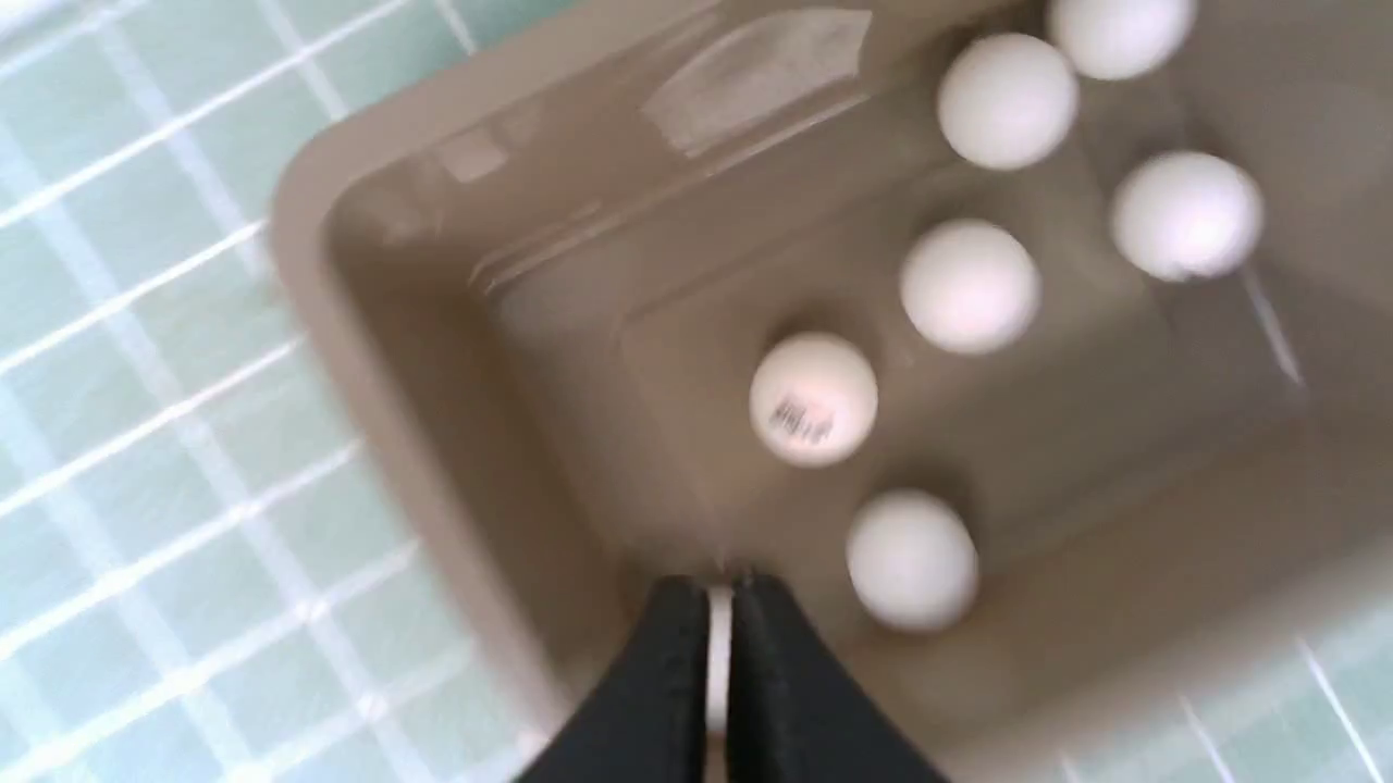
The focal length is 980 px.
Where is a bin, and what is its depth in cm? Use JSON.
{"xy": [316, 251], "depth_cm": 22.9}
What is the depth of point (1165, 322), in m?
0.351
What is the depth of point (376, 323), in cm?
24.0
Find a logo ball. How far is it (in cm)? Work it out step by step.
Location: (814, 397)
Edge pixels: (813, 333), (813, 467)
Apparent span = 467 − 333 = 134 px
True span ≈ 4.2 cm
Depth = focal length × true span ÷ apparent span = 980 × 4.2 ÷ 134 = 30.7 cm
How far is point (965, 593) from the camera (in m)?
0.319
